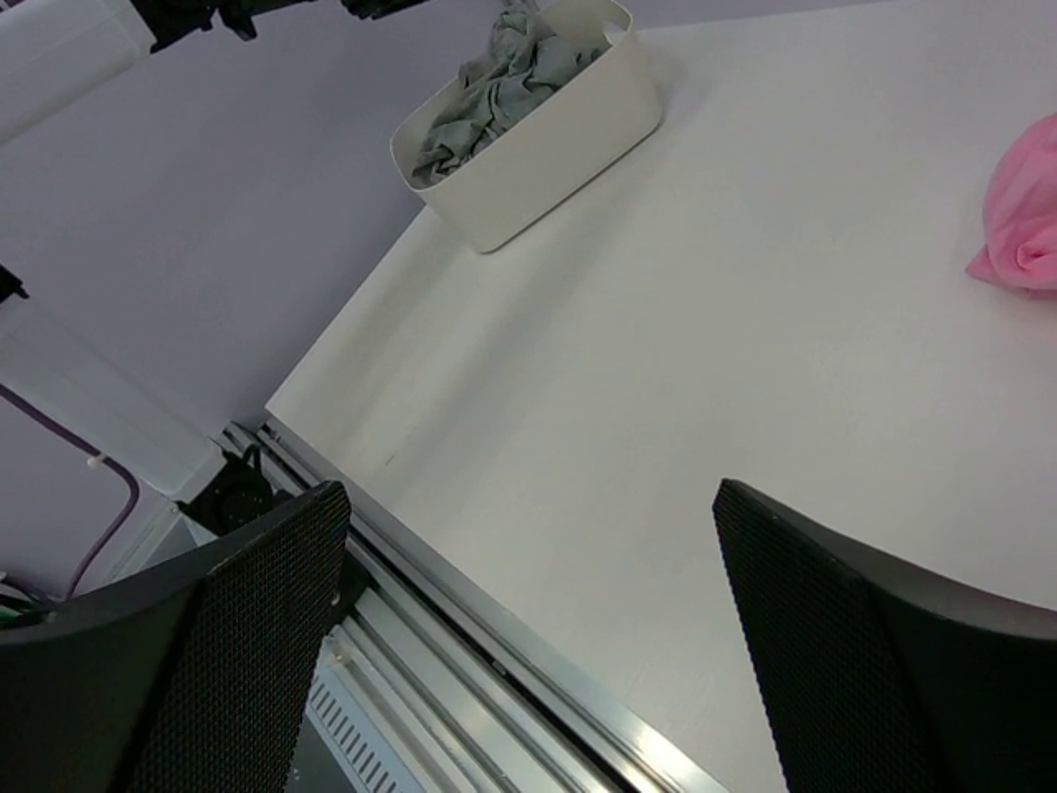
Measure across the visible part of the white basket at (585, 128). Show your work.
True size ≈ 26.9 cm
Opposite edges: (428, 203), (637, 41)
Size in pixels = sqrt((637 - 428)^2 + (203 - 41)^2) = 264 px
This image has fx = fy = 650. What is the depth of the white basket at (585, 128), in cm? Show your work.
Depth = focal length * true size / size in pixels = 650 * 26.9 / 264 = 66.2 cm
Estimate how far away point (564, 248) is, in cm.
70.3
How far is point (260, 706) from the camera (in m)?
0.101
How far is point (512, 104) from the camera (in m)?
0.690
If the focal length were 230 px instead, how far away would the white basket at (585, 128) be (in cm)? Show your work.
Depth = focal length * true size / size in pixels = 230 * 26.9 / 264 = 23.4 cm
